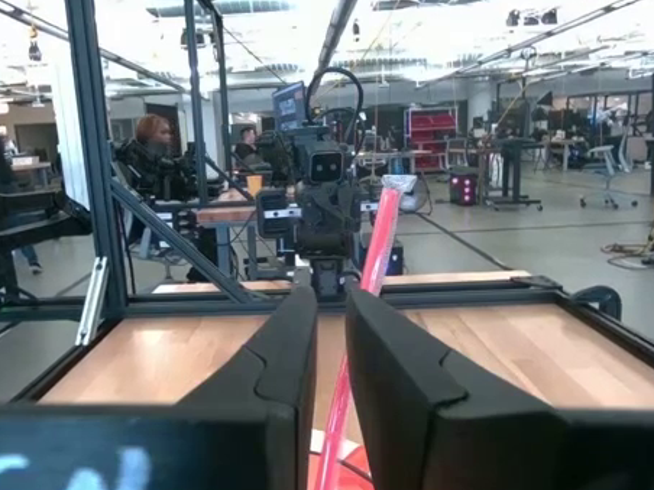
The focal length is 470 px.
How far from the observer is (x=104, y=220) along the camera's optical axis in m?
0.758

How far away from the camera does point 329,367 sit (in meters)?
0.603

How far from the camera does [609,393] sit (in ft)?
1.744

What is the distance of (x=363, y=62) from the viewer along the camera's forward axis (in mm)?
4701

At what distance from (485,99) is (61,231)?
480.9 cm

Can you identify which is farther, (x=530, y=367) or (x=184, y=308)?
(x=184, y=308)

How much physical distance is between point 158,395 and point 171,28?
14.793ft

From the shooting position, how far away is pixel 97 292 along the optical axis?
0.742 metres

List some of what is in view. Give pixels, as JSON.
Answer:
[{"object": "straw", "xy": [372, 247]}]

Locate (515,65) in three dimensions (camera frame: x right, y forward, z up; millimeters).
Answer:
(1883, 4815, 1805)

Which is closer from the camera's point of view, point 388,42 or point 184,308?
point 184,308

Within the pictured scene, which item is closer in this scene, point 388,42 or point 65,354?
point 65,354

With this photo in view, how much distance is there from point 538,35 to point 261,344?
5.435m

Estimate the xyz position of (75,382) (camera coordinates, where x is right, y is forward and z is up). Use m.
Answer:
(-0.328, 0.582, -0.180)

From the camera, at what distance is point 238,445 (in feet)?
0.111

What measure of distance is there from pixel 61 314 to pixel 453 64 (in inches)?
186.30

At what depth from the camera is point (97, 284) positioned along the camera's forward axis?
2.455ft

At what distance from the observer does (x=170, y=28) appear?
4250 mm
